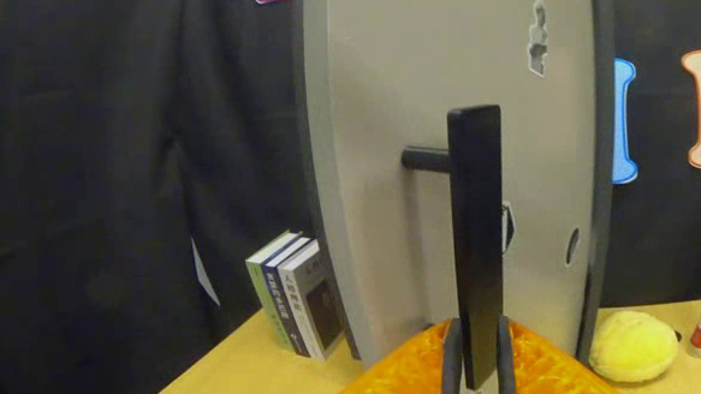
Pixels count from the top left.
Depth reading at the books at pixel 297,309, in cm? A rough figure will do. Say it as you would aloud.
Seventy-five centimetres
Depth reading at the point at 195,174, in cm? A rough figure will do. Say it as you would aloud.
One hundred ten centimetres
Depth reading at the point at 615,323, in cm? A rough figure will do. Say it as you would aloud.
Fifty-four centimetres
Depth reading at the point at 153,127, in cm? A rough figure will do. Say it as you would aloud.
Ninety-nine centimetres
Depth reading at the point at 609,363, in cm? A rough figure will do. Say it as you would aloud.
Fifty-one centimetres
Depth reading at the point at 283,264, in cm? A rough figure will do. Say it as you would aloud.
Seventy-three centimetres
